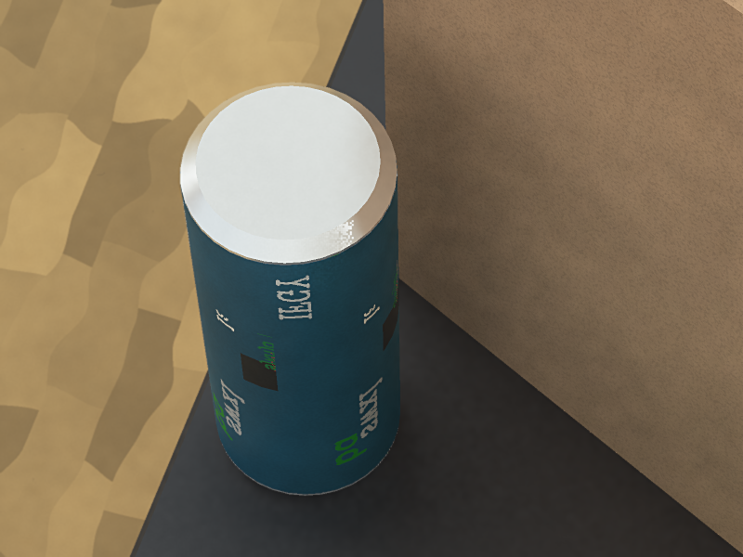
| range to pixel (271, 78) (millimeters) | 1555 |
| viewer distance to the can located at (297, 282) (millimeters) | 598 |
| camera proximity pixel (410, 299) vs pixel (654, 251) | pixel (654, 251) |
